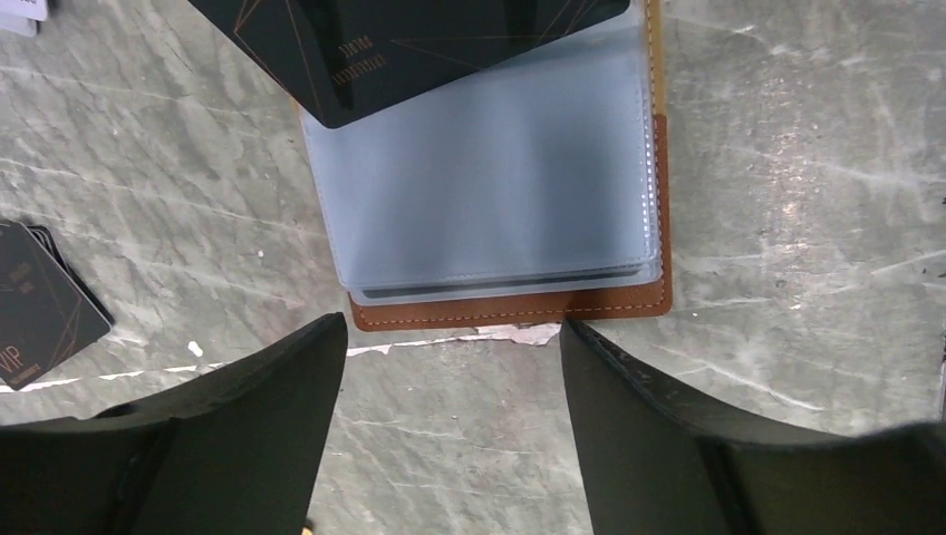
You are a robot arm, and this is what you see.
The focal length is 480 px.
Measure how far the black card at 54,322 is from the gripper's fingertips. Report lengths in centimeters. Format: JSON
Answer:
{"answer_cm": 18.1}
